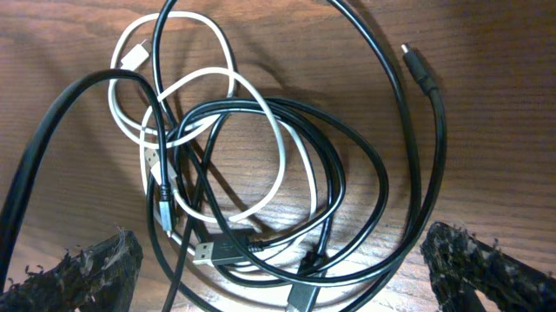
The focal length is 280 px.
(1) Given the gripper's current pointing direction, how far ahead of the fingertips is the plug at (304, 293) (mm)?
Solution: about 38 mm
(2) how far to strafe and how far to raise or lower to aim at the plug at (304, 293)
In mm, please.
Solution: right by 16 mm; down by 63 mm
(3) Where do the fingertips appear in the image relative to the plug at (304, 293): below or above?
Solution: above
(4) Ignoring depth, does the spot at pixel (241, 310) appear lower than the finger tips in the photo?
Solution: yes
